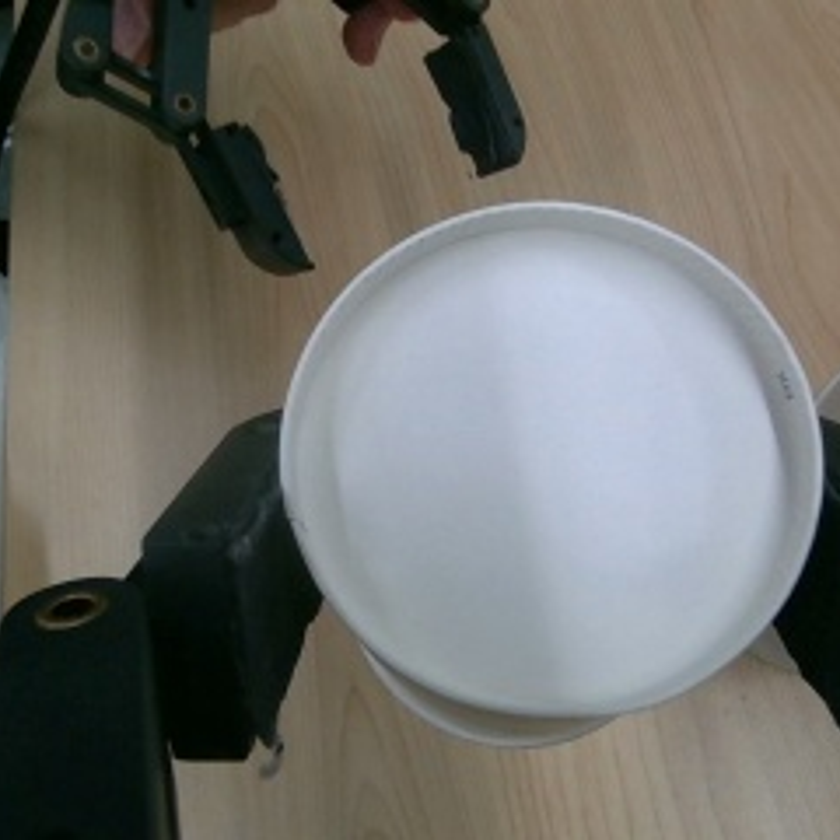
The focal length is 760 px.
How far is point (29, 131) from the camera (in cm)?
37.8
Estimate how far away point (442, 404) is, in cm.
7.6
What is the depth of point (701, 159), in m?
0.345
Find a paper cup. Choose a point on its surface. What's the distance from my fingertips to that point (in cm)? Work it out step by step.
Where the fingertips would meet: at (531, 463), depth ≈ 11.2 cm
Paper cup: at (551, 446), depth ≈ 7.5 cm
Ahead = object depth − fingertip depth = 7.5 − 11.2 = -3.7 cm
Right of the fingertips ≈ -0.1 cm
Down from the fingertips ≈ -0.4 cm
Distance = √(ahead² + right² + down²) = √((-3.7)² + (-0.1)² + (-0.4)²) = 3.7 cm
